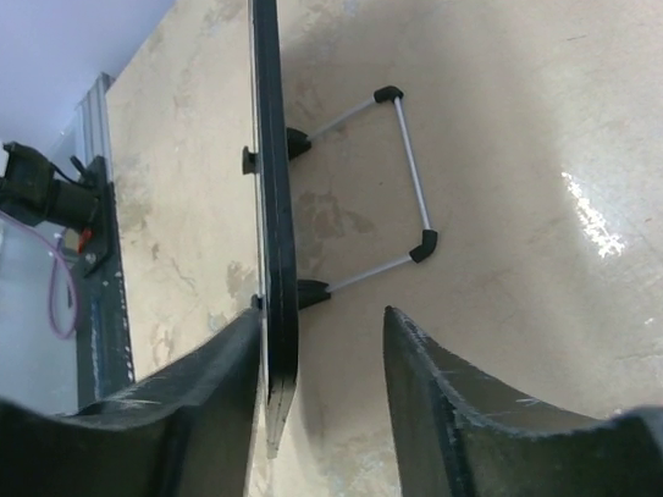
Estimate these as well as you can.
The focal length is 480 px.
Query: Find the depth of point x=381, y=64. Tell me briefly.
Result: Looking through the camera, point x=381, y=64 is about 16.7 inches away.
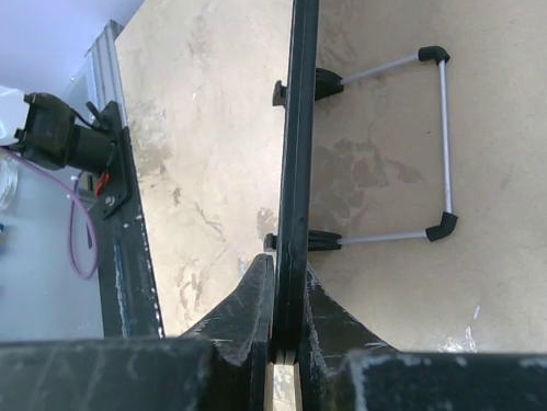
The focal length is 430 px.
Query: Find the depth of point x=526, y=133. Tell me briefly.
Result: Looking through the camera, point x=526, y=133 is about 11.3 inches away.
